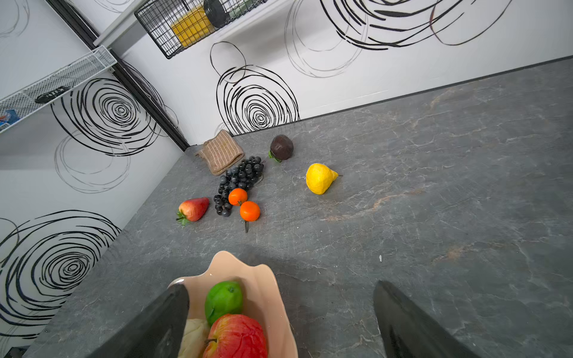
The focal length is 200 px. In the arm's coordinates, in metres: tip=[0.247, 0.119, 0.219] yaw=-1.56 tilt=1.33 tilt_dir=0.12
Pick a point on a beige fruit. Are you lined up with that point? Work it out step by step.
Beige fruit: at (193, 335)
Going straight down, the gripper lands: below the picture
Offset right in the picture ≈ -0.191 m
Offset up in the picture ≈ 0.031 m
Picture right, in the arm's axes = (cos(yaw), sin(yaw)) = (cos(-1.56), sin(-1.56)) = (0.011, -1.000)
Picture up, in the arm's axes = (-sin(yaw), cos(yaw)) = (1.000, 0.011)
Move = offset right × picture right + offset up × picture up = -0.191 × (0.011, -1.000) + 0.031 × (1.000, 0.011) = (0.029, 0.191) m
Goal = tip + move = (0.247, 0.119) + (0.029, 0.191) = (0.276, 0.310) m
Distance to move = √(0.029² + 0.191²) = 0.193 m
Lined up (within 0.02 m)? 0.193 ≥ 0.02, so no
